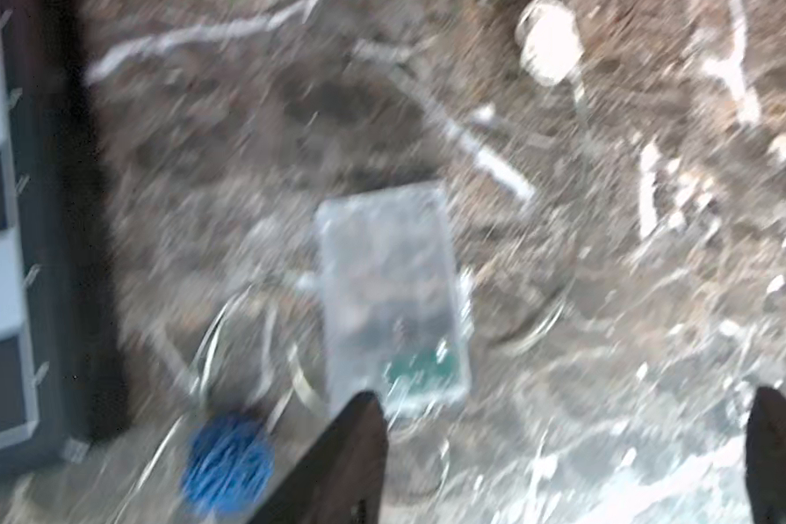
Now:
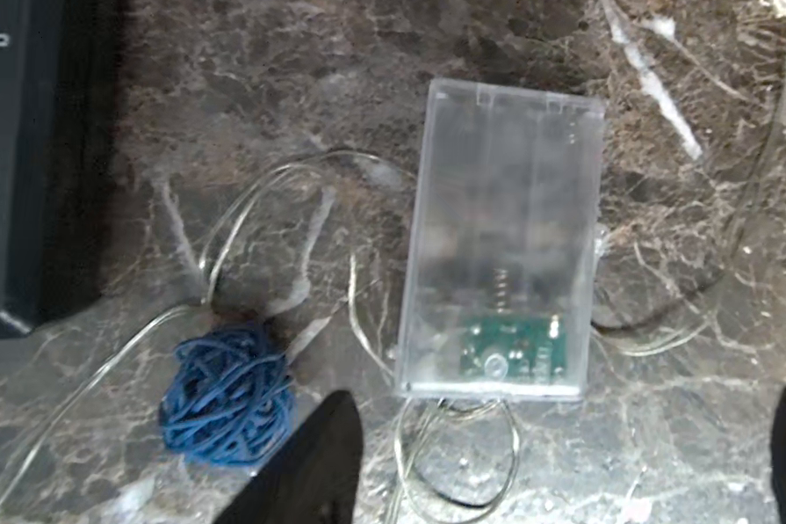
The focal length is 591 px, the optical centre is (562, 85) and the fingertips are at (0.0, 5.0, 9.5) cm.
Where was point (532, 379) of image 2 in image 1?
[426, 393]
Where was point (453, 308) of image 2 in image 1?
[370, 360]
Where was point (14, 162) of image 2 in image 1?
[57, 348]
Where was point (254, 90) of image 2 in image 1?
[207, 252]
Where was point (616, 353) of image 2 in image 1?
[503, 356]
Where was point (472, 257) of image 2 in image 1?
[380, 320]
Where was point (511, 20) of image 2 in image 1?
[373, 146]
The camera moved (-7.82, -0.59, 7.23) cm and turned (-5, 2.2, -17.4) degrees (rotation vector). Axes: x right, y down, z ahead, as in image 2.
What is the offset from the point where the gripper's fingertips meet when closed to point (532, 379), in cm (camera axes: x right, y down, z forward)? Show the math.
Match in image 1: (426, 393)
Lens distortion: small
Corrected for the turn = (426, 393) rotated by (5, -2.2, 17.4) degrees = (331, 278)
Disparity in x = 331 - 532 = -201 px
Pixels from centre = 331 - 562 = -231 px
Depth = (focal length * move right - pixels from centre * move ahead) / disparity = (591 * (-7.82) - (-231) * 7.23) / (-201) = (-4621.62 - (-1670.13)) / (-201) = -2951.49 / (-201) = 14.7 cm
Right of the camera: about -0.7 cm
Down from the camera: about 6.8 cm
Offset = (right, down, depth) - fingertips = (-0.7, 6.8, 14.7) - (0.0, 5.0, 9.5) = (-0.7, 1.8, 5.2) cm
Would closing now pinch that exact spot? no
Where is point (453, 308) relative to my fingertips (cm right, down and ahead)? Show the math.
Match in image 1: (370, 360)
Lens distortion: small
Corrected for the turn = (370, 360) rotated by (5, -2.2, 17.4) degrees = (286, 233)
Disparity in x = 286 - 453 = -167 px
Pixels from centre = 286 - 562 = -276 px
Depth = (focal length * move right - pixels from centre * move ahead) / disparity = (591 * (-7.82) - (-276) * 7.23) / (-167) = (-4621.62 - (-1995.48)) / (-167) = -2626.14 / (-167) = 15.7 cm
Right of the camera: about -2.9 cm
Down from the camera: about 5.5 cm
Offset = (right, down, depth) - fingertips = (-2.9, 5.5, 15.7) - (0.0, 5.0, 9.5) = (-2.9, 0.5, 6.2) cm
Would closing now pinch that exact spot? no
